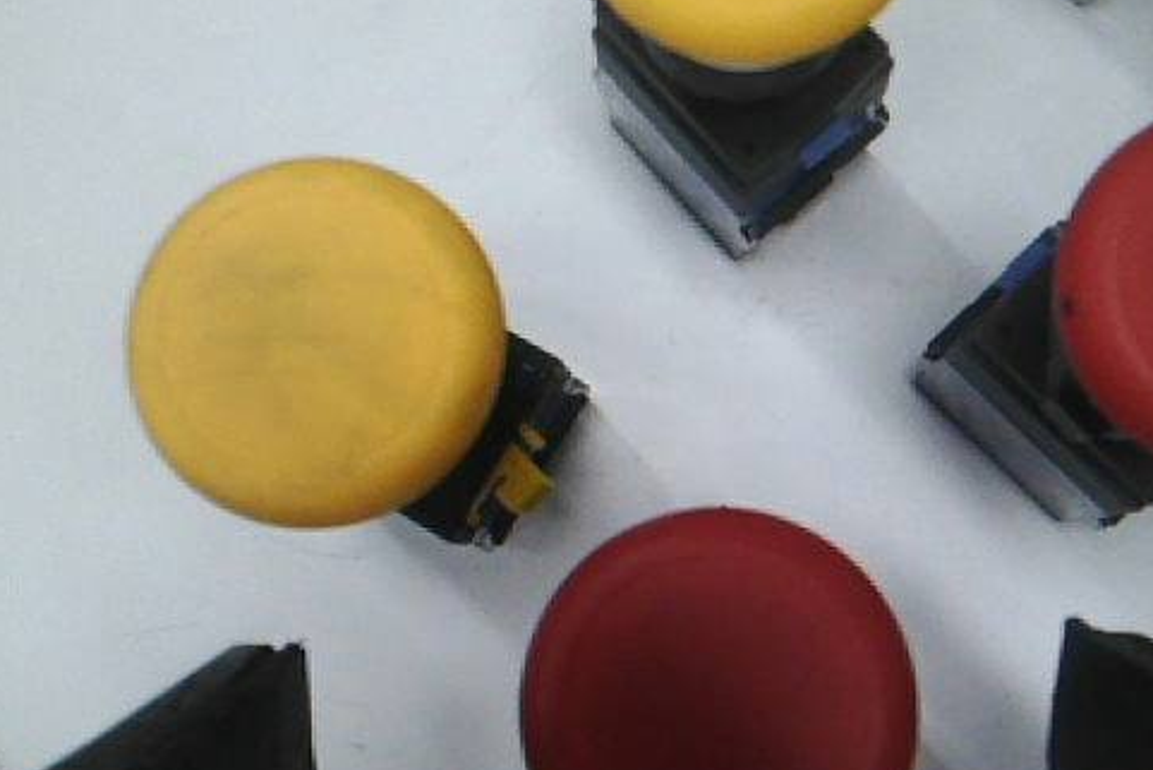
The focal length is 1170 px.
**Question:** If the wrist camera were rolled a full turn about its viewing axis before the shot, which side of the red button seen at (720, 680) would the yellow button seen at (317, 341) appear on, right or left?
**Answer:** left

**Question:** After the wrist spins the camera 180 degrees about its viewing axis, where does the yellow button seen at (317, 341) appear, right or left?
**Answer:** right

